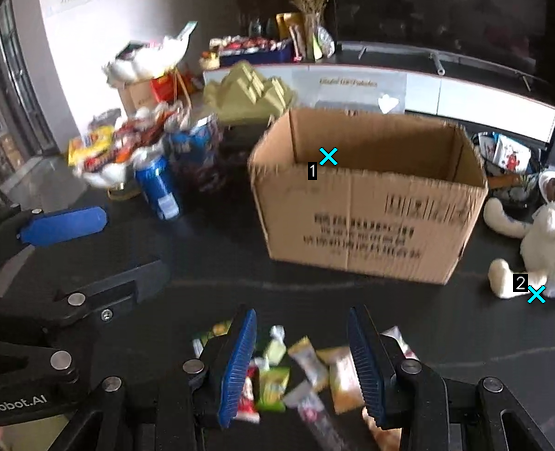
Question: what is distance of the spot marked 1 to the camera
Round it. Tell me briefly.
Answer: Maybe 40 cm.

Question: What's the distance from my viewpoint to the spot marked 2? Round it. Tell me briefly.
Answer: About 26 cm.

